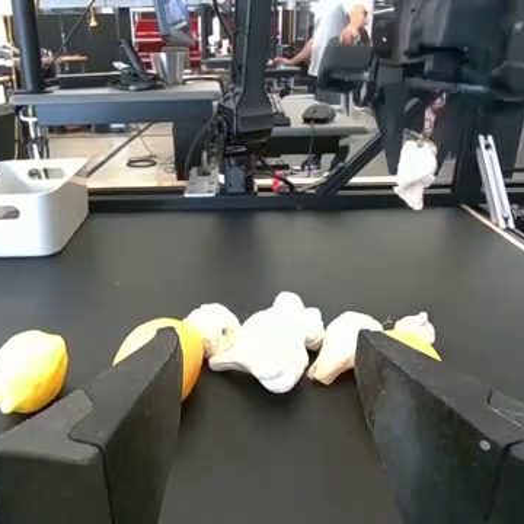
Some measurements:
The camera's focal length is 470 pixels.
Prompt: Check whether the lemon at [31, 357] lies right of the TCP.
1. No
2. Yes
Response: 1.

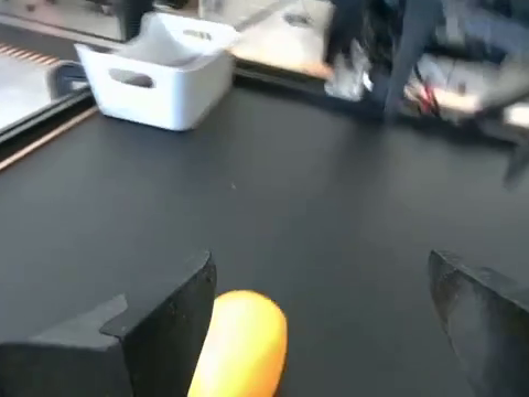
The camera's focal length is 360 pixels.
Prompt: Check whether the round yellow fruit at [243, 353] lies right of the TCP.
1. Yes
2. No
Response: 2.

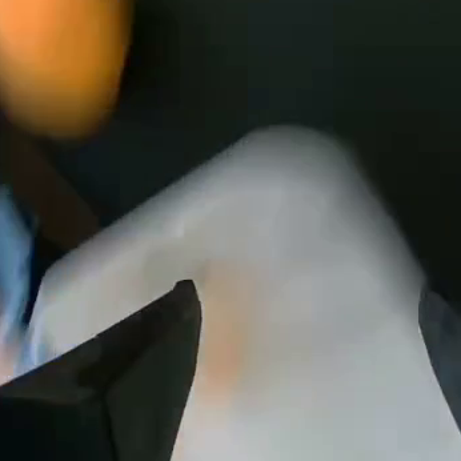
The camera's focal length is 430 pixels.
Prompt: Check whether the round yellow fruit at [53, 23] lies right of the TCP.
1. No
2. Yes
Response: 1.

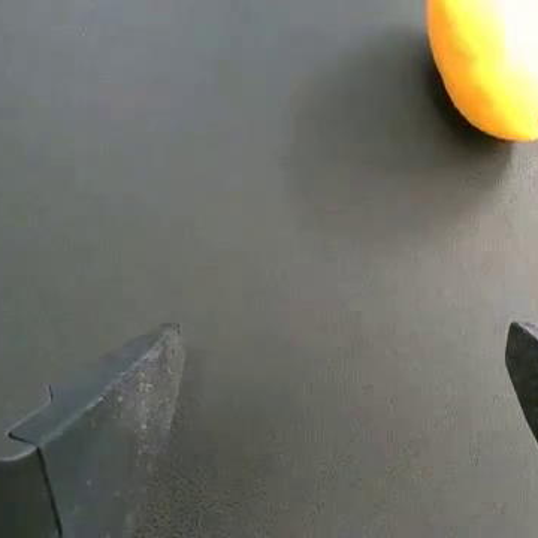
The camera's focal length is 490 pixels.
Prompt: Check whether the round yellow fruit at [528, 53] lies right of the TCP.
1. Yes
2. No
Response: 1.

